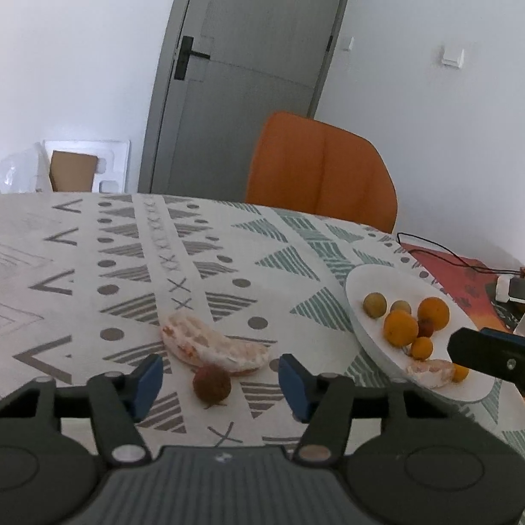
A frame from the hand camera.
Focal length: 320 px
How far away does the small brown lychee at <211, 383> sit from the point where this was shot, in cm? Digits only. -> 20.1
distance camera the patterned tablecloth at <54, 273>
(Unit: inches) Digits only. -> 10.4
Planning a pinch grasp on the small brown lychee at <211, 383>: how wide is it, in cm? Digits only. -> 2.6
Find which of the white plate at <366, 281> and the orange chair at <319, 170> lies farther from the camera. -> orange chair
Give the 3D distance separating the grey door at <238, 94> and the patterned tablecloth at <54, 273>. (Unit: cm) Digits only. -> 151.3
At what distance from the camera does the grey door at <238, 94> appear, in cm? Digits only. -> 141.0
